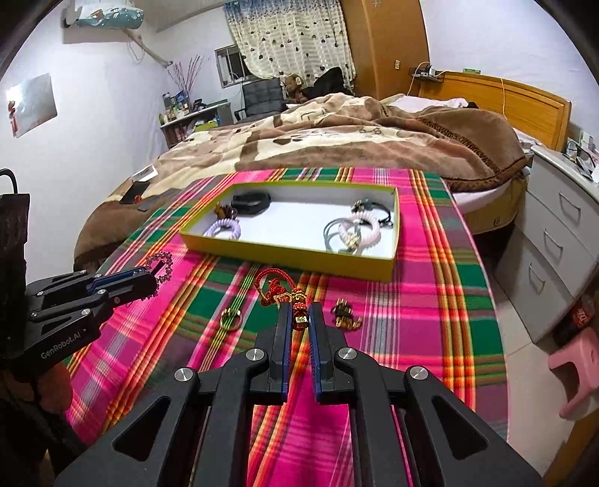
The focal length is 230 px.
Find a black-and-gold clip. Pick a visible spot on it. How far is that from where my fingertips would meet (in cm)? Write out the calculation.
Where the fingertips would meet: pixel (299, 314), depth ≈ 12.9 cm
Black-and-gold clip: pixel (344, 317), depth ≈ 19.1 cm
Ahead = object depth − fingertip depth = 19.1 − 12.9 = 6.2 cm
Right of the fingertips ≈ 4.0 cm
Down from the fingertips ≈ 2.0 cm
Distance = √(ahead² + right² + down²) = √(6.2² + 4.0² + 2.0²) = 7.6 cm
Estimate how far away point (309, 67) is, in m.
2.011
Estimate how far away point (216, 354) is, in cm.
18.8
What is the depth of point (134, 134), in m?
1.603
